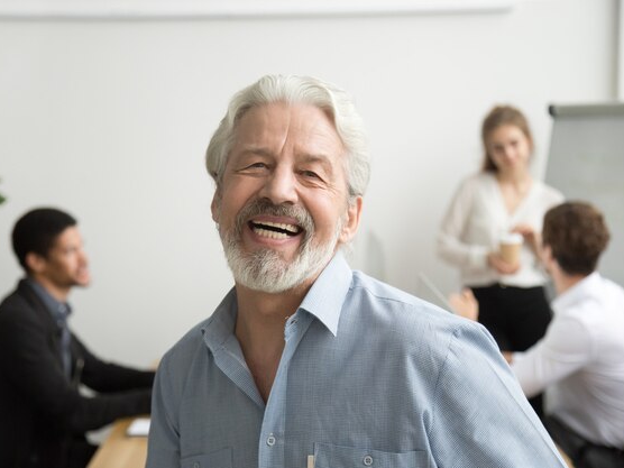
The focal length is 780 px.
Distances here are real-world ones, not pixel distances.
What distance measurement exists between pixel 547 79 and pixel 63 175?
2.34m

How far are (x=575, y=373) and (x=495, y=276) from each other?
94 cm

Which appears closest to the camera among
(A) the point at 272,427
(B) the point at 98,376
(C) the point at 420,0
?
(A) the point at 272,427

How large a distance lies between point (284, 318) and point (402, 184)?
263 cm

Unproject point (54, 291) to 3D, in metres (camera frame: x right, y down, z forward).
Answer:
(-0.79, 0.18, 2.40)

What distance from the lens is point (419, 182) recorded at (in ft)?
12.2

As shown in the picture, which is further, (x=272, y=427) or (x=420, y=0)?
(x=420, y=0)

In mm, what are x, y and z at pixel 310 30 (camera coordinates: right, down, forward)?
(-8, -937, 3611)

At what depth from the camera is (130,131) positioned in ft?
12.1

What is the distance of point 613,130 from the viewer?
325 cm

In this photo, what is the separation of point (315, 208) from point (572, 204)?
1.49 m

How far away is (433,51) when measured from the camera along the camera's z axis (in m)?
3.64

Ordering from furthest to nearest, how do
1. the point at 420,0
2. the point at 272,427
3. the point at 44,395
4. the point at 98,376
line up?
the point at 420,0 > the point at 98,376 > the point at 44,395 > the point at 272,427

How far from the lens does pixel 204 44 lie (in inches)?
143

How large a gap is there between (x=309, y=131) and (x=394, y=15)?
8.88 ft

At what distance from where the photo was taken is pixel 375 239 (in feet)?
12.0

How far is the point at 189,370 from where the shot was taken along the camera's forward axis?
1184 millimetres

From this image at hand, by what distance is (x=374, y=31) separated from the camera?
143 inches

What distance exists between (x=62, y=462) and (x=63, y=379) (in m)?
0.26

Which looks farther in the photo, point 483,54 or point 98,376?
point 483,54

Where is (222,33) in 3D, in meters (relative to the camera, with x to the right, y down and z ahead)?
(-0.41, -0.93, 3.63)

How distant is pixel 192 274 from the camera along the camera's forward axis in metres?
3.55

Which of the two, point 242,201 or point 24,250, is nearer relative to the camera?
point 242,201
